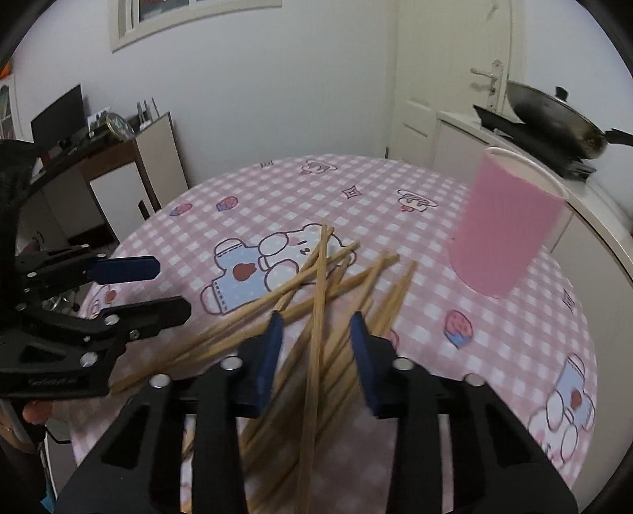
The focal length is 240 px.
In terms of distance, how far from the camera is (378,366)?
0.260 ft

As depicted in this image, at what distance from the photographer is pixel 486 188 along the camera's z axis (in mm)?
140

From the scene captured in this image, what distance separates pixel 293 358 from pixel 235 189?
0.237 meters

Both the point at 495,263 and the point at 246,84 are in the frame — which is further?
the point at 246,84

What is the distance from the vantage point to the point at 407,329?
0.158m

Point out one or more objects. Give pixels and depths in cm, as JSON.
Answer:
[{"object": "pink cup", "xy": [502, 229], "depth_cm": 13.7}, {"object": "desk", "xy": [494, 356], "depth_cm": 13.4}]

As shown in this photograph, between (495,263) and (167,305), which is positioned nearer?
(167,305)

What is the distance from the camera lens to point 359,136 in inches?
59.97

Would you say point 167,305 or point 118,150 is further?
point 118,150

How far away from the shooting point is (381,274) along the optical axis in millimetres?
195

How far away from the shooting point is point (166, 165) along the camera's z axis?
993 mm

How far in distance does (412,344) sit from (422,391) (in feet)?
0.316

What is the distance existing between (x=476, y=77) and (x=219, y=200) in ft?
3.637

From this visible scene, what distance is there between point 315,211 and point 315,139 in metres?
1.412

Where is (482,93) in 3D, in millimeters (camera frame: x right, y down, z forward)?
(692, -680, 656)

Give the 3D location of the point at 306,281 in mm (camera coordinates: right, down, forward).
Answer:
(-7, 18, 191)

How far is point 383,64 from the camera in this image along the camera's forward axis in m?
1.171

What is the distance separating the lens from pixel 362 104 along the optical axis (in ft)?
4.458
